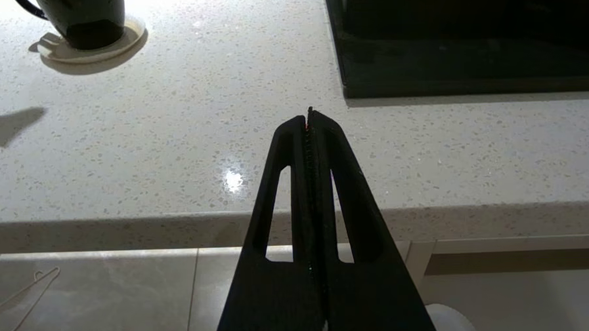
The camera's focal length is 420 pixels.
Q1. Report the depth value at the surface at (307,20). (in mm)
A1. Somewhere near 461 millimeters.

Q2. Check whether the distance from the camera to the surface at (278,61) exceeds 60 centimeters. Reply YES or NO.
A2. NO

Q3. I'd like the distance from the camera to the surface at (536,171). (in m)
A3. Roughly 0.297 meters.

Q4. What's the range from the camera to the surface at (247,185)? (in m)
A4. Estimated at 0.294 meters.

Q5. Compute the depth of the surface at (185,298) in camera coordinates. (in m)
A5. About 1.124 meters from the camera.

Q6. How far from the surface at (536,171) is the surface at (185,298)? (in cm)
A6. Straight line: 100.8 centimeters.

